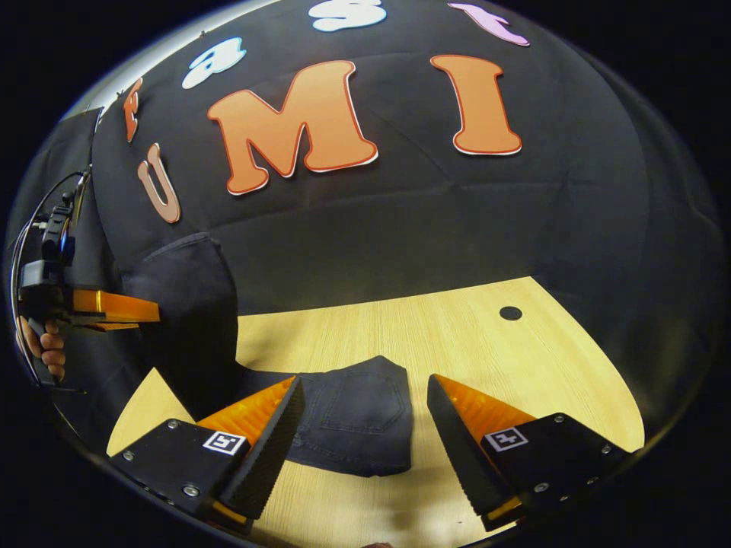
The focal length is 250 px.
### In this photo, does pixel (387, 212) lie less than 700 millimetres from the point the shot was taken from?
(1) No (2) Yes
2

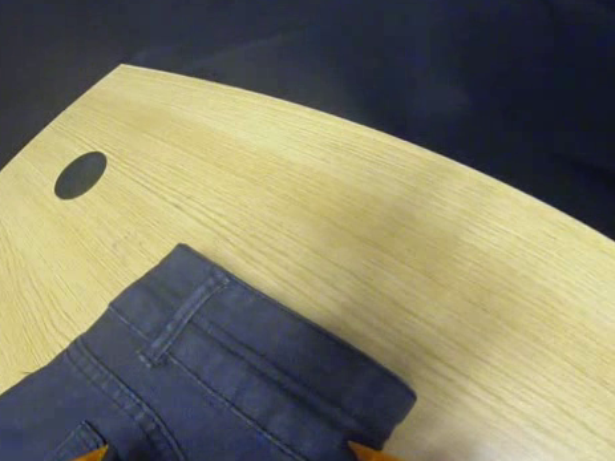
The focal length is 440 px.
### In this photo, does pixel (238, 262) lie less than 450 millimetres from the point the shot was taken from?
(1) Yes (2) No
1

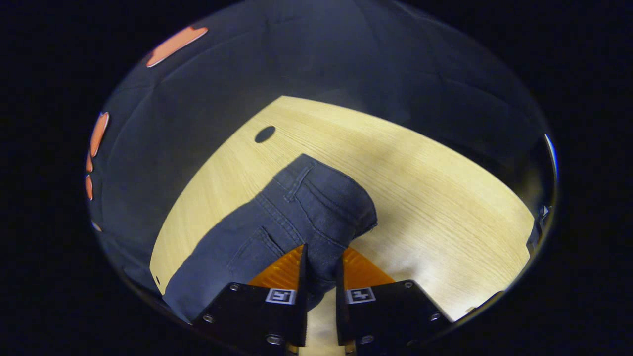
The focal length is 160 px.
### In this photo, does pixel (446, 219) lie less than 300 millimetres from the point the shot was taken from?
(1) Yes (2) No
1

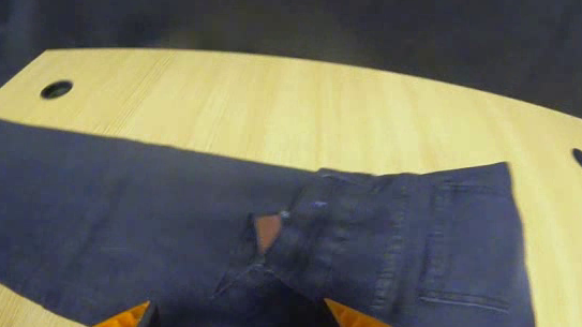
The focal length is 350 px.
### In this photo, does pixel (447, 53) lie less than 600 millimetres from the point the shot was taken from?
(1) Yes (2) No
1

